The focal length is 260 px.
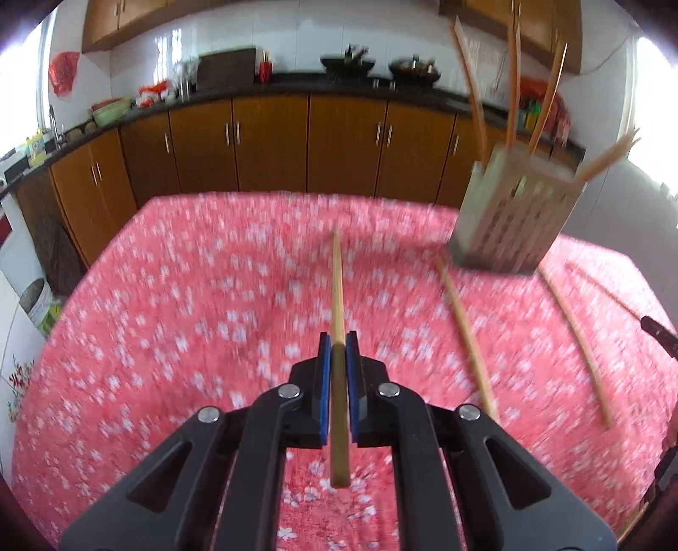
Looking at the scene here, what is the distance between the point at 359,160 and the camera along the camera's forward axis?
4.095 feet

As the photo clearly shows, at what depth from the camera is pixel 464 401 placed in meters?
0.159

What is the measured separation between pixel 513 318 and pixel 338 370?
21.2 centimetres

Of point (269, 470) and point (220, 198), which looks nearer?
point (269, 470)

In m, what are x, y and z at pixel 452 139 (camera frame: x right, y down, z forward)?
(0.612, -0.734, 1.155)

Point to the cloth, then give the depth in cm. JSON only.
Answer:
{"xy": [170, 318], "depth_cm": 19.0}

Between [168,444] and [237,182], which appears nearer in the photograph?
[168,444]

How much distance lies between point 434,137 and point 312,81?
2.595ft

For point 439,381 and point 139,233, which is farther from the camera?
point 139,233

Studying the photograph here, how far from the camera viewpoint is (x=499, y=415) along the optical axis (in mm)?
148

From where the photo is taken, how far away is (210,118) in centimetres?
101.0

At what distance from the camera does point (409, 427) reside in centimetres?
6.1

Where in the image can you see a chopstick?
(338, 297)

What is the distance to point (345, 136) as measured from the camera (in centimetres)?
115.4

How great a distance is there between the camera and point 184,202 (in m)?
0.334

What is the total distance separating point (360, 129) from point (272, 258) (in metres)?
1.134

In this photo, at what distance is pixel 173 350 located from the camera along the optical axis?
0.553ft

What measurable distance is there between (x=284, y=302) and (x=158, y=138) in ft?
4.768

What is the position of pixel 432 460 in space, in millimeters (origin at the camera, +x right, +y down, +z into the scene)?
(23, 44, 48)

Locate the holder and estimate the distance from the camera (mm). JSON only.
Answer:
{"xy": [515, 221], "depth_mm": 221}
